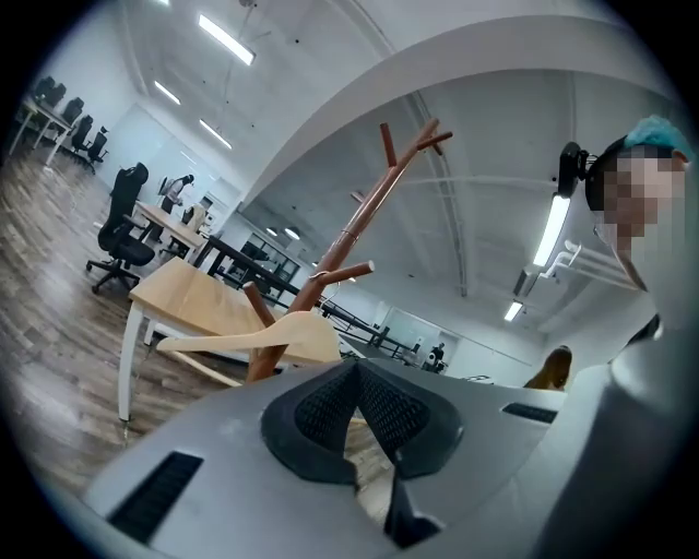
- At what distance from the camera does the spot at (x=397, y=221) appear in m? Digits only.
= 3.49
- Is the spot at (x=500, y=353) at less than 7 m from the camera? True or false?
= true
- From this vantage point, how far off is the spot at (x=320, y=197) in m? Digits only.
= 3.93
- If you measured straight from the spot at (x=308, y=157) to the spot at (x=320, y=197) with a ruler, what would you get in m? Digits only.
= 1.12
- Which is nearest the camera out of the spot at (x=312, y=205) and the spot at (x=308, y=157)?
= spot at (x=308, y=157)
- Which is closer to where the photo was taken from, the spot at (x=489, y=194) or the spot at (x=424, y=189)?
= spot at (x=489, y=194)
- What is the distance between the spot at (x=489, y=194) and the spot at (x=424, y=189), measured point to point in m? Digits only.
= 1.01
